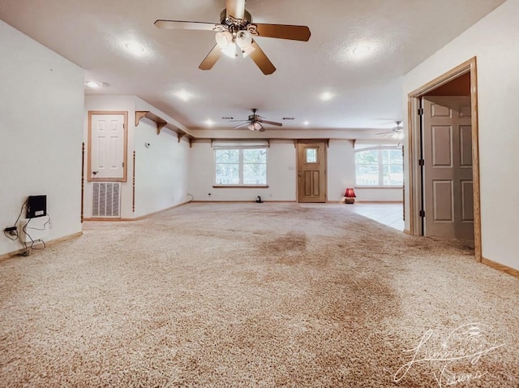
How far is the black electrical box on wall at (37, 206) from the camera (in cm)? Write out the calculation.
Edges: (36, 195), (36, 217)
True span: about 24.8 cm
Span in pixels = 217 - 195 = 22 px
Focal length: about 220 px
Depth = focal length * true span / span in pixels = 220 * 24.8 / 22 = 248.0 cm
